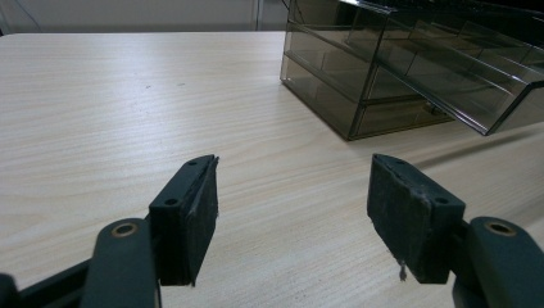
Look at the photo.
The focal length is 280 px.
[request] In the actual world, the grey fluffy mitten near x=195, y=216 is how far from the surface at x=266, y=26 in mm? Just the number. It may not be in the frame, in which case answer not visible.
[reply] not visible
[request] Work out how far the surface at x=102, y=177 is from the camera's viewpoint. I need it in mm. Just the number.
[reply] 175
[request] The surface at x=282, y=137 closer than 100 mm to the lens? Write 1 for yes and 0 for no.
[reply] 0
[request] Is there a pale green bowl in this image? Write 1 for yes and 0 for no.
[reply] 0
